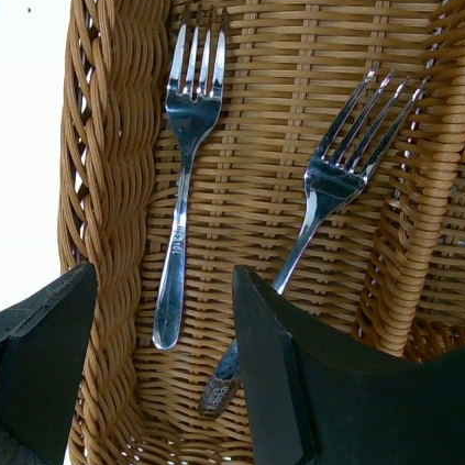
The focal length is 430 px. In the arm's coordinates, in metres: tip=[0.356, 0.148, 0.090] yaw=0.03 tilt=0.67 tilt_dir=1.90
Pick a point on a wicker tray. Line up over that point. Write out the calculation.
Wicker tray: at (409, 270)
Spot straight below the gripper: (198, 227)
Offset right in the picture ≈ 0.082 m
Offset up in the picture ≈ 0.002 m
Picture right, in the arm's axes = (cos(yaw), sin(yaw)) = (cos(0.03), sin(0.03)) = (1.000, 0.030)
Picture up, in the arm's axes = (-sin(yaw), cos(yaw)) = (-0.030, 1.000)
Move = offset right * picture right + offset up * picture up = 0.082 * (1.000, 0.030) + 0.002 * (-0.030, 1.000) = (0.082, 0.004) m
Target = tip + move = (0.356, 0.148) + (0.082, 0.004) = (0.438, 0.152) m
Distance to move = sqrt(0.082^2 + 0.004^2) = 0.082 m
Lined up before the move (within 0.02 m)? 0.082 >= 0.02, so no
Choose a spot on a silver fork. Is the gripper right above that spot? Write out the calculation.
Silver fork: at (192, 111)
Spot straight below the gripper: (198, 227)
Offset right in the picture ≈ -0.001 m
Offset up in the picture ≈ 0.054 m
Picture right, in the arm's axes = (cos(yaw), sin(yaw)) = (cos(0.03), sin(0.03)) = (1.000, 0.030)
Picture up, in the arm's axes = (-sin(yaw), cos(yaw)) = (-0.030, 1.000)
Move = offset right * picture right + offset up * picture up = -0.001 * (1.000, 0.030) + 0.054 * (-0.030, 1.000) = (-0.003, 0.054) m
Target = tip + move = (0.356, 0.148) + (-0.003, 0.054) = (0.353, 0.202) m
Distance to move = sqrt((-0.003)^2 + 0.054^2) = 0.054 m
Lined up (within 0.02 m)? 0.054 >= 0.02, so no
